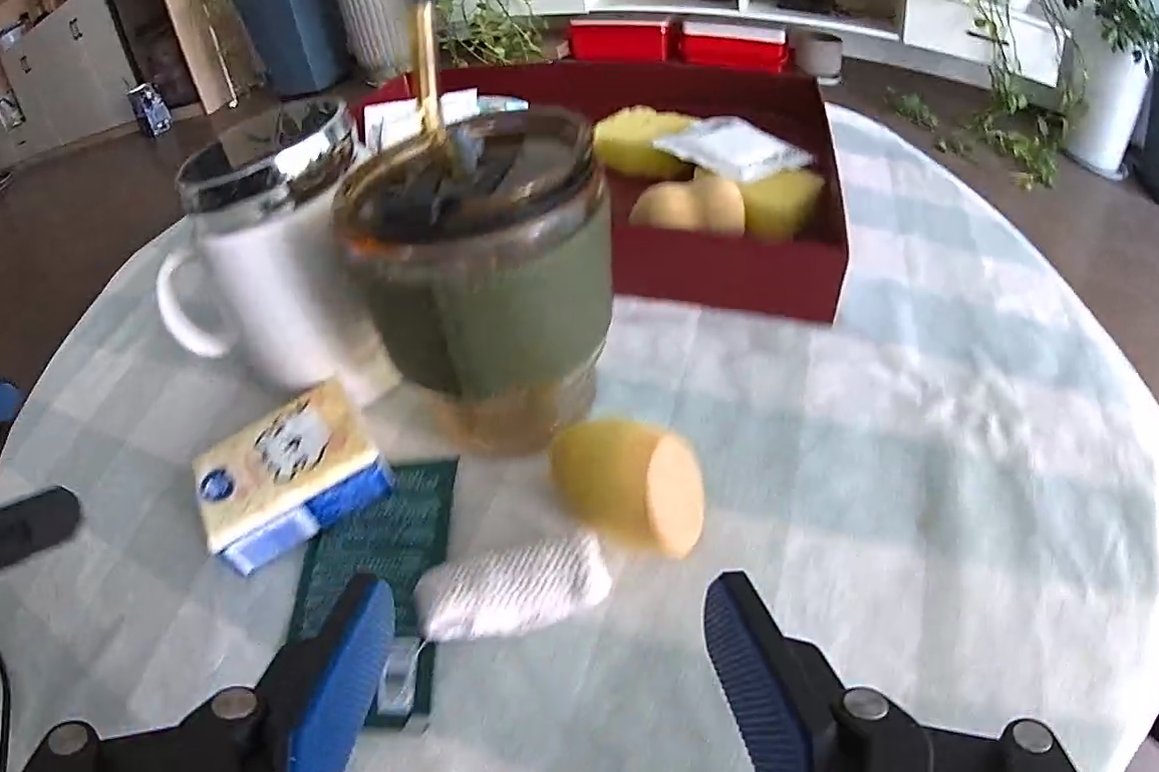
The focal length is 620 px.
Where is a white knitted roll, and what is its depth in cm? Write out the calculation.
Position in the image: (524, 589)
Opposite edges: (419, 613), (607, 568)
Span in pixels = sqrt((607 - 419)^2 + (613 - 568)^2) = 193 px
True span: about 5.8 cm
Depth = focal length * true span / span in pixels = 620 * 5.8 / 193 = 18.6 cm
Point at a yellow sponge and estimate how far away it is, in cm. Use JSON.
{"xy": [624, 135], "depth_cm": 34.9}
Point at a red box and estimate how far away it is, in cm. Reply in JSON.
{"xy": [707, 41], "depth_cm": 161.8}
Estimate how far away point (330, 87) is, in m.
2.065
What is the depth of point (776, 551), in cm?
19.3
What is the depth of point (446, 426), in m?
0.230
